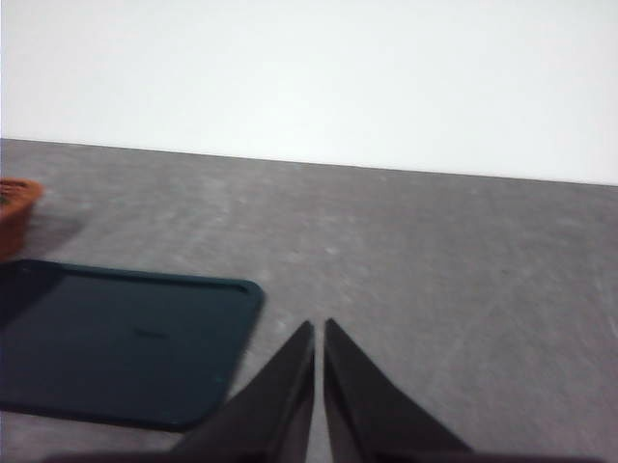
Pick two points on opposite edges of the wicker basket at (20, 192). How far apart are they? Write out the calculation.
Actual span ≈ 7.3 cm
Edge pixels: (21, 178), (21, 246)
Span in the image = 246 - 178 = 68 px
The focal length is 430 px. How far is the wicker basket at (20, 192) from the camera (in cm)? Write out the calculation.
Depth = focal length * actual span / span in the image = 430 * 7.3 / 68 = 46.2 cm
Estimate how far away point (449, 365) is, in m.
0.34
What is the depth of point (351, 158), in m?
0.72
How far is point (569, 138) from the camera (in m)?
0.66
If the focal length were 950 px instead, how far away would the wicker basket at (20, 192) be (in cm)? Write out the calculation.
Depth = focal length * actual span / span in the image = 950 * 7.3 / 68 = 102.0 cm
